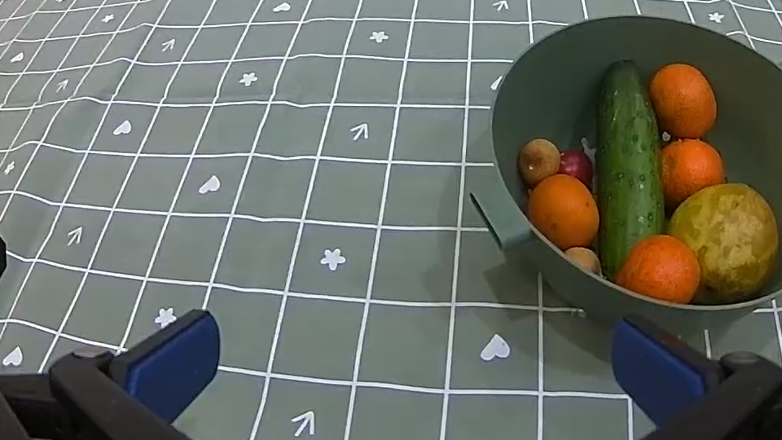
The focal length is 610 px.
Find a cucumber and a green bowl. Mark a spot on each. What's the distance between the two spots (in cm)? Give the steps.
Cucumber: at (628, 169), depth ~ 31.6 cm
Green bowl: at (773, 140), depth ~ 32.4 cm
Difference in the image plane ~ 10.2 cm
Depth difference = 32.4 - 31.6 = 0.8 cm
Total distance = sqrt(difference in the image plane**2 + depth difference**2) = sqrt(10.2**2 + 0.8**2) = 10.2 cm
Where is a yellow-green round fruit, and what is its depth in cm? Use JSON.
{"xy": [727, 225], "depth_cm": 27.4}
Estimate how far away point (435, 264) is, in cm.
34.0
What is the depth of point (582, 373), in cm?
29.3
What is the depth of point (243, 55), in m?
0.470
